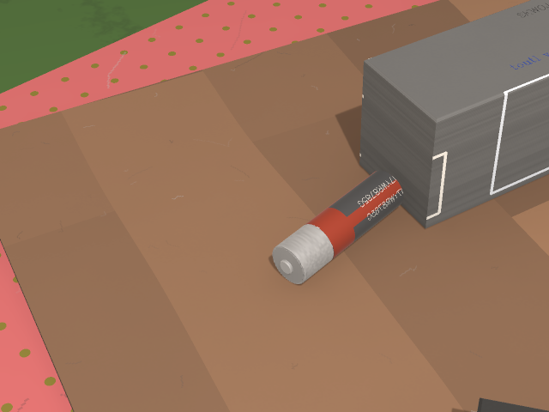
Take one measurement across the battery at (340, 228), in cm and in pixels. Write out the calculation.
Real span ≈ 1.4 cm
Endpoints: (325, 209), (351, 243)
Span in the image = √((351 - 325)² + (243 - 209)²) = 43 px
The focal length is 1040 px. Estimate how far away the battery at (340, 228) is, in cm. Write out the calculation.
Distance = focal length × real span / span in the image = 1040 × 1.4 / 43 = 33.9 cm
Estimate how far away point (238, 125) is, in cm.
39.3
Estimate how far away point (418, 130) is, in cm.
32.9
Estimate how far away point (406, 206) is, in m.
0.35
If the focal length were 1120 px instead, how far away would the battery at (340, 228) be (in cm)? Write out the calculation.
Distance = focal length × real span / span in the image = 1120 × 1.4 / 43 = 36.5 cm
